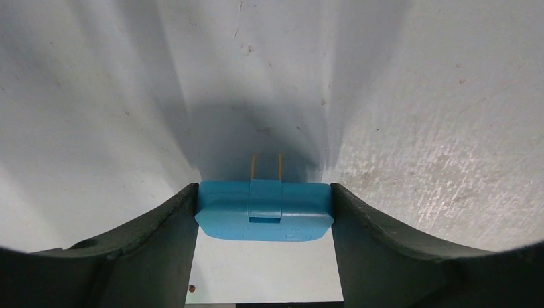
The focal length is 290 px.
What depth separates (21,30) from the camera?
0.353 ft

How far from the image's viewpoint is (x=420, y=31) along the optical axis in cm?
10.8

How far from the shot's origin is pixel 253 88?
4.86 inches

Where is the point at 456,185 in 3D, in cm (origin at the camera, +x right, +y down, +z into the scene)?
(10.5, 1.8, 16.3)

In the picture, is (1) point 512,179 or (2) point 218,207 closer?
(2) point 218,207

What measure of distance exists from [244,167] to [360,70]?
0.075 meters

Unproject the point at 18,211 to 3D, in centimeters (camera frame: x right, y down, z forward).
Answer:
(-16.2, 3.7, 18.1)

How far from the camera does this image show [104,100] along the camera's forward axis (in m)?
0.127

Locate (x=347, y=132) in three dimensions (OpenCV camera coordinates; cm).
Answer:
(3.6, -1.0, 13.9)

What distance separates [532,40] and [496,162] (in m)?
0.067

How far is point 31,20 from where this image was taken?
105 millimetres

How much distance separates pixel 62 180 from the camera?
0.161 metres

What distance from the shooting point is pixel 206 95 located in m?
0.126

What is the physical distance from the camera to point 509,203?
0.571 ft

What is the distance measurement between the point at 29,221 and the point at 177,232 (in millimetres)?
152

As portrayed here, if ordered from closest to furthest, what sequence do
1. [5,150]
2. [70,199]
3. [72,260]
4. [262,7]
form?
[72,260] → [262,7] → [5,150] → [70,199]

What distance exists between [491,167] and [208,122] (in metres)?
0.151

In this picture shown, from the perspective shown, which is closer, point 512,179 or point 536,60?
point 536,60

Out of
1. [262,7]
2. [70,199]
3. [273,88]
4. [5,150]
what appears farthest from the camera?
[70,199]

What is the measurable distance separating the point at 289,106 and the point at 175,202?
0.208 feet

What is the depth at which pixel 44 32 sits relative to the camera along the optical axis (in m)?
0.108
